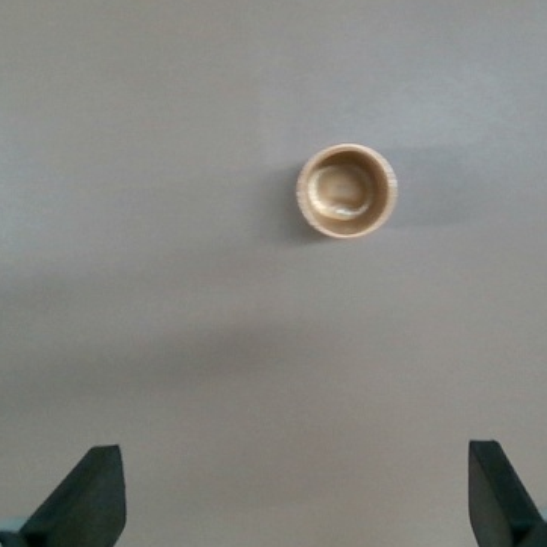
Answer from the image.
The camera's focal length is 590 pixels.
[request] Do you know how far the fingertips are from the orange cup at pixel (348, 192)?
[reply] Approximately 447 mm.
